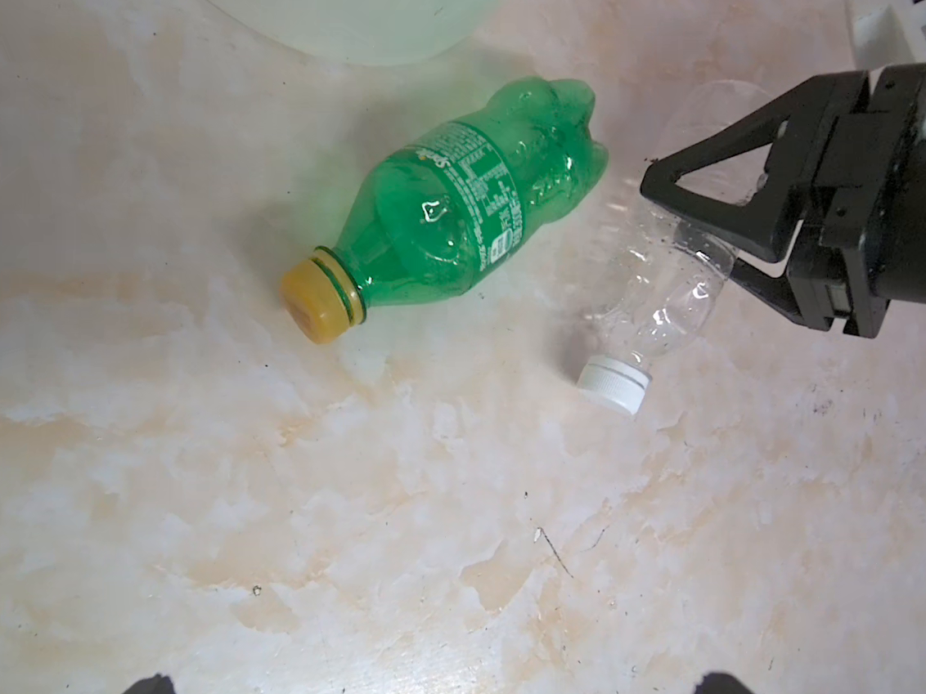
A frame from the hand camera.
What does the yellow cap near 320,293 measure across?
1.0 in
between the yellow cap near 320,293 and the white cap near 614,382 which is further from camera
The white cap
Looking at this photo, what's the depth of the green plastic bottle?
8.6 in
